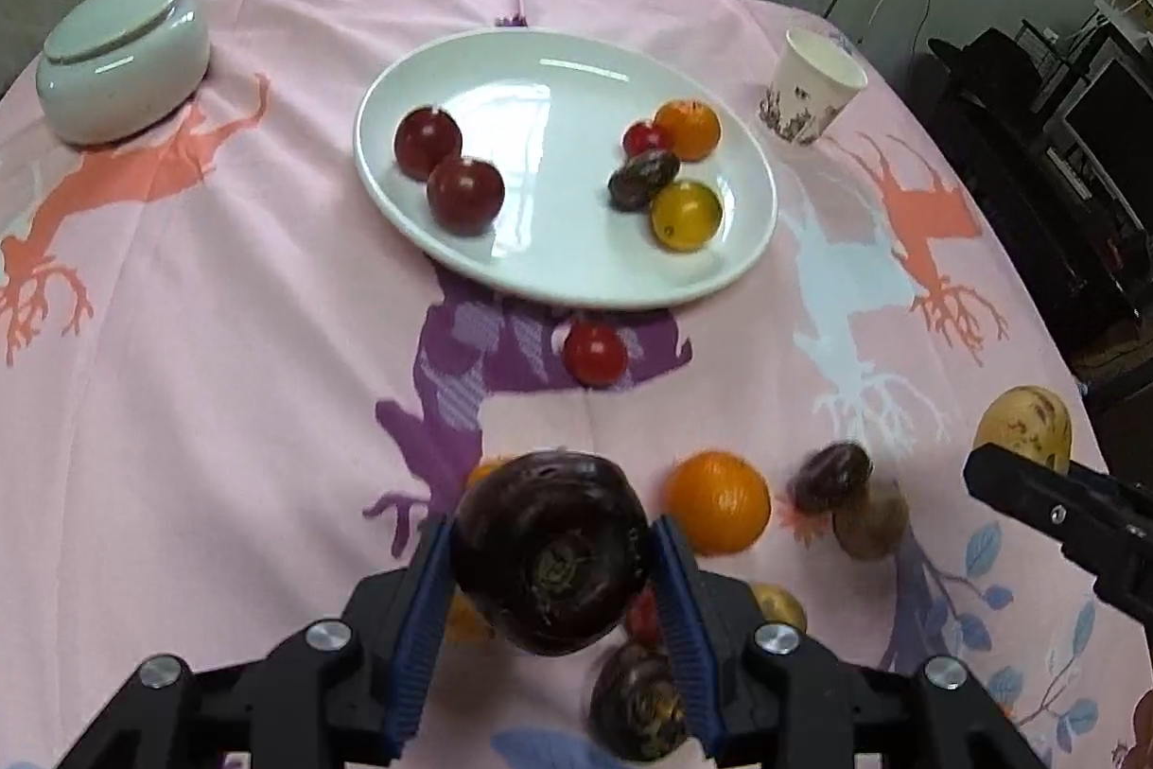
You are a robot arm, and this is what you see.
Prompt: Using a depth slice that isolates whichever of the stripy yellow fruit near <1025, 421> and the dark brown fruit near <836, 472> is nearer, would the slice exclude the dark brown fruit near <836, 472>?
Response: yes

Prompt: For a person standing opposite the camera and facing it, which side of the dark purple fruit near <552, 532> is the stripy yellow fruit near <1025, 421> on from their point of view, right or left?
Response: left

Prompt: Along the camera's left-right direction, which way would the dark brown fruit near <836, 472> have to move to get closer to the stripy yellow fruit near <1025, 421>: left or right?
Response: right

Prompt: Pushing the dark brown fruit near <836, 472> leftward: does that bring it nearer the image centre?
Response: yes

